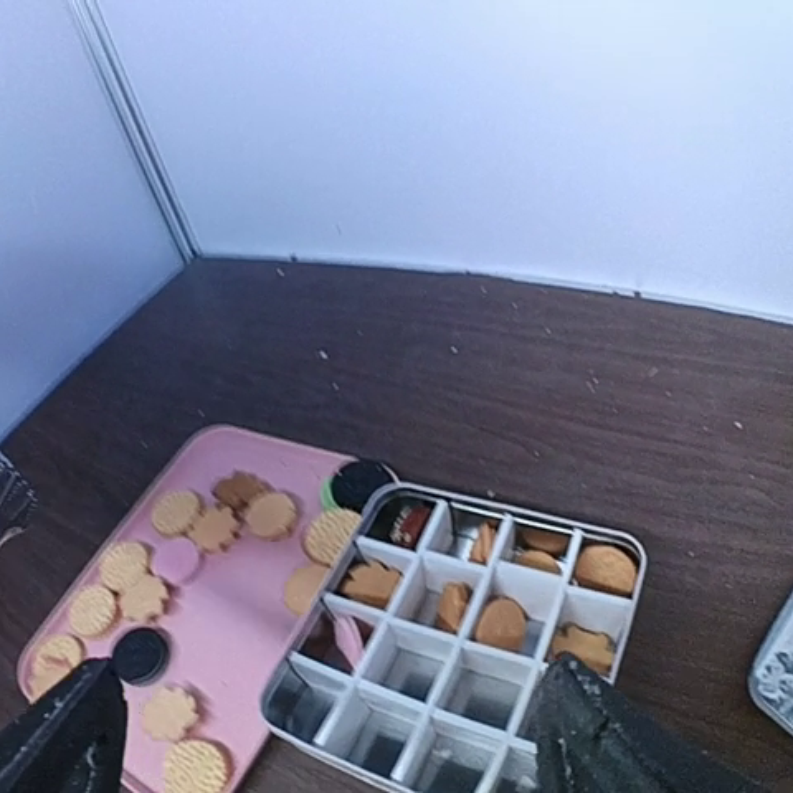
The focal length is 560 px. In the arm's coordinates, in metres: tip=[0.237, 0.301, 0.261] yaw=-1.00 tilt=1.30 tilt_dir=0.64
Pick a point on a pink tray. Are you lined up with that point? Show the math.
Pink tray: pixel (232, 628)
Where the gripper would land if lowered vertically: below the picture
Offset right in the picture ≈ -0.136 m
Offset up in the picture ≈ 0.145 m
Picture right, in the arm's axes = (cos(yaw), sin(yaw)) = (cos(-1.00), sin(-1.00)) = (0.540, -0.841)
Picture up, in the arm's axes = (-sin(yaw), cos(yaw)) = (0.841, 0.540)
Move = offset right × picture right + offset up × picture up = -0.136 × (0.540, -0.841) + 0.145 × (0.841, 0.540) = (0.049, 0.193) m
New position = tip + move = (0.237, 0.301) + (0.049, 0.193) = (0.286, 0.494) m
Distance to move = √(0.049² + 0.193²) = 0.199 m
Lined up (within 0.02 m)? 0.199 ≥ 0.02, so no
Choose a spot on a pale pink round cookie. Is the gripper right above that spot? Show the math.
Pale pink round cookie: pixel (175, 557)
Where the gripper would land if lowered vertically: below the picture
Offset right in the picture ≈ -0.190 m
Offset up in the picture ≈ 0.211 m
Picture right, in the arm's axes = (cos(yaw), sin(yaw)) = (cos(-1.00), sin(-1.00)) = (0.540, -0.841)
Picture up, in the arm's axes = (-sin(yaw), cos(yaw)) = (0.841, 0.540)
Move = offset right × picture right + offset up × picture up = -0.190 × (0.540, -0.841) + 0.211 × (0.841, 0.540) = (0.075, 0.274) m
New position = tip + move = (0.237, 0.301) + (0.075, 0.274) = (0.312, 0.575) m
Distance to move = √(0.075² + 0.274²) = 0.284 m
Lined up (within 0.02 m)? 0.284 ≥ 0.02, so no
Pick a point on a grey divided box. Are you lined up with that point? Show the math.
Grey divided box: pixel (422, 711)
Where the gripper would land if lowered vertically: below the picture
Offset right in the picture ≈ -0.003 m
Offset up in the picture ≈ 0.054 m
Picture right, in the arm's axes = (cos(yaw), sin(yaw)) = (cos(-1.00), sin(-1.00)) = (0.540, -0.841)
Picture up, in the arm's axes = (-sin(yaw), cos(yaw)) = (0.841, 0.540)
Move = offset right × picture right + offset up × picture up = -0.003 × (0.540, -0.841) + 0.054 × (0.841, 0.540) = (0.044, 0.032) m
New position = tip + move = (0.237, 0.301) + (0.044, 0.032) = (0.281, 0.333) m
Distance to move = √(0.044² + 0.032²) = 0.054 m
Lined up (within 0.02 m)? 0.054 ≥ 0.02, so no
